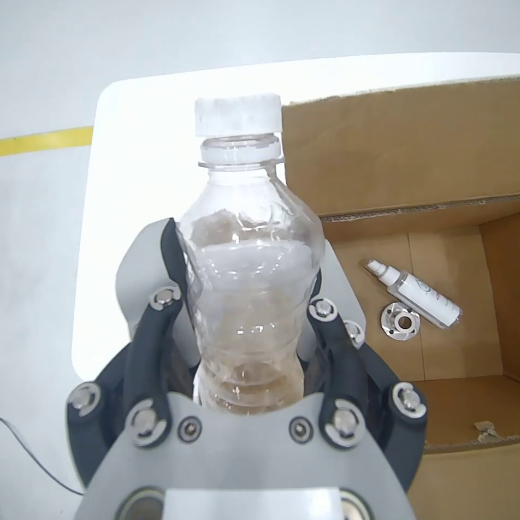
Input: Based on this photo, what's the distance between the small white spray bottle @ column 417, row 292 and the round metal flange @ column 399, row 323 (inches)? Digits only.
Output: 2.2
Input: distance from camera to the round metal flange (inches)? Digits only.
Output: 14.9
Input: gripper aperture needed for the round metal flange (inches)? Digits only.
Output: 2.2
